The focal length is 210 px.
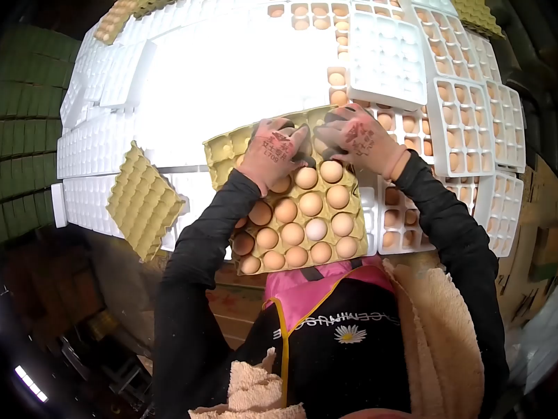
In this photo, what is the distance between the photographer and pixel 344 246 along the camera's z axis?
38.2cm

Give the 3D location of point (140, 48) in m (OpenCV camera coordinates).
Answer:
(-0.462, -0.521, 0.439)

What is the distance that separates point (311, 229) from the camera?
0.398m

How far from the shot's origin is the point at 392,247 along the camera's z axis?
52.2cm

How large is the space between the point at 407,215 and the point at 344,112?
0.334 metres

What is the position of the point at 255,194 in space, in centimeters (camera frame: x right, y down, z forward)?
(-3.4, -2.1, 30.9)

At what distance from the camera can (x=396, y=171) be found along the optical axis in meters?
0.265

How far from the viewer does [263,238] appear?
0.416 meters

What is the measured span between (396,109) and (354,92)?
12.5 cm

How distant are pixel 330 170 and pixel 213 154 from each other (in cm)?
23.7

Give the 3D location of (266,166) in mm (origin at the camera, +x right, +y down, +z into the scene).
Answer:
(-18, -61, 296)

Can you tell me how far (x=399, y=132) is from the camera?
439 mm

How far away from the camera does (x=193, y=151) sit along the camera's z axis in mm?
537

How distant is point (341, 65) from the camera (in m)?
0.429

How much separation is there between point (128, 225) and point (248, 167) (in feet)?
1.882

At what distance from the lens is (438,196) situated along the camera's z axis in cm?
24.4
